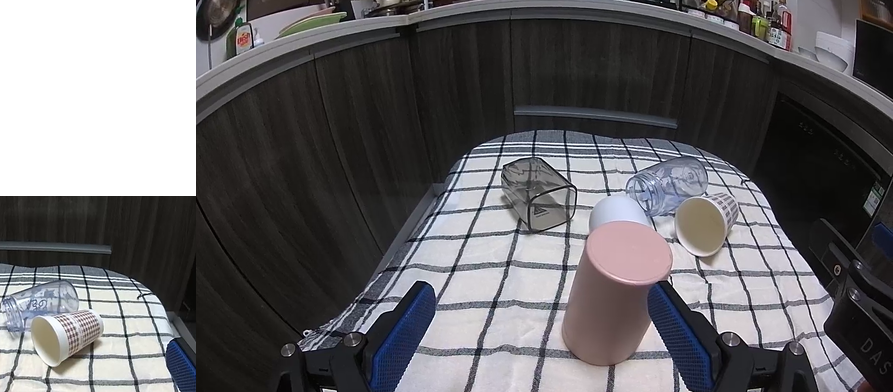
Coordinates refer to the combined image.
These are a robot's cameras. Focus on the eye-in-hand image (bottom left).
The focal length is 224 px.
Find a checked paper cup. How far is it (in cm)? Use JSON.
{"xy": [66, 334], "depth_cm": 28.3}
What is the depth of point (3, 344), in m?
0.330
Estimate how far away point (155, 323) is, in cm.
40.5
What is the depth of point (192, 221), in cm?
90.5
